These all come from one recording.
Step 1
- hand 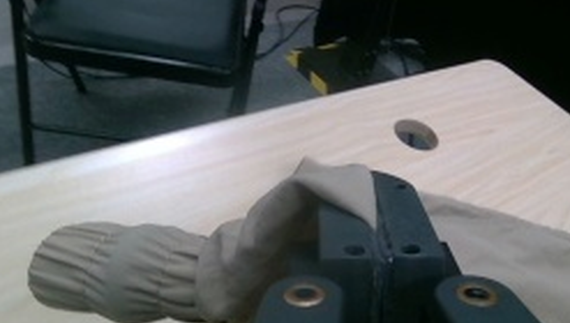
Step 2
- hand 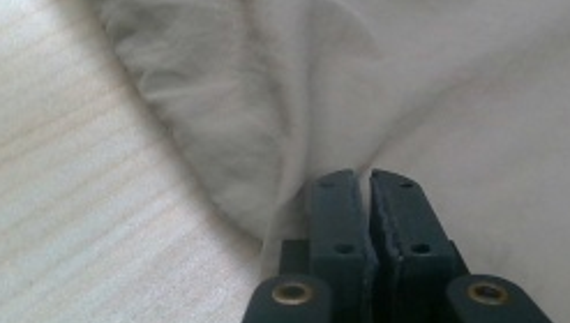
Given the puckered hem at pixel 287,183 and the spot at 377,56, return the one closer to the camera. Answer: the puckered hem at pixel 287,183
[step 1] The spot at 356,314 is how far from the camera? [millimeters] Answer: 80 mm
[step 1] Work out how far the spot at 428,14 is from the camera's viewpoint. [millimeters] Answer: 1663 mm
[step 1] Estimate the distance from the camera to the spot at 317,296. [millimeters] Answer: 72 mm
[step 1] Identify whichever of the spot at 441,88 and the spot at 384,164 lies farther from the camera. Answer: the spot at 441,88
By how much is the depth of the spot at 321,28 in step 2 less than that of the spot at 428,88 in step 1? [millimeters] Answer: 464 mm
